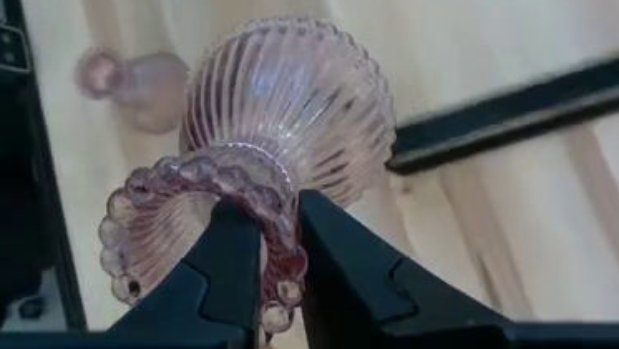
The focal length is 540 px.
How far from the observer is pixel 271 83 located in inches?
5.19

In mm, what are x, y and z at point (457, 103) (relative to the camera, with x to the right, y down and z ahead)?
(63, -31, 243)

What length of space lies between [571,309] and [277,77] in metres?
0.311

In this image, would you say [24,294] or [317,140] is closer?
[317,140]

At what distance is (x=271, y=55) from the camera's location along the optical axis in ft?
0.445

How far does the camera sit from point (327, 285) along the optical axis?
0.081m

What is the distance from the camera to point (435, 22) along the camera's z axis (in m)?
0.247

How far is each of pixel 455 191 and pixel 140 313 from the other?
34.7 cm

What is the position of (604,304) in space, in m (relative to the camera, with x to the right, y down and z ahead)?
(0.180, 0.079, 0.367)

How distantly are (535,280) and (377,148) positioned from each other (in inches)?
10.65

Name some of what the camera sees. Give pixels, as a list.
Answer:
- ribbed pink glass holder (277, 123)

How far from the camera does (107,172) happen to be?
0.447m

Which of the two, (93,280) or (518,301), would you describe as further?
(93,280)

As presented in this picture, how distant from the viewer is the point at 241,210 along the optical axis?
0.094 meters

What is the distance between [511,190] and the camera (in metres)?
0.380

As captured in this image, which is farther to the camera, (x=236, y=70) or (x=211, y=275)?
(x=236, y=70)

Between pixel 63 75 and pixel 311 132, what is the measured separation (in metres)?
0.407

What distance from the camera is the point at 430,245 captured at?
38.9 cm
